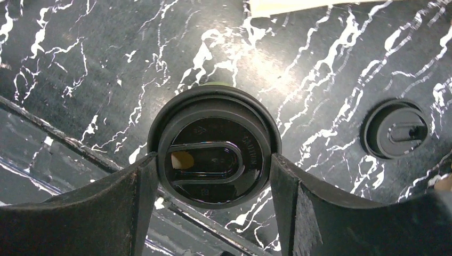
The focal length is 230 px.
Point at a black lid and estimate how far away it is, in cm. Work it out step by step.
Location: (396, 130)
Edges: (380, 104), (406, 155)
Size in the image = sqrt((406 - 380)^2 + (155 - 104)^2) = 57 px
Actual size ≈ 8.0 cm
Depth = focal length * actual size / size in the image = 230 * 8.0 / 57 = 32.3 cm
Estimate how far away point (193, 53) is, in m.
0.277
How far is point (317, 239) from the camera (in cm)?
7.3
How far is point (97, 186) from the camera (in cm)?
8.9
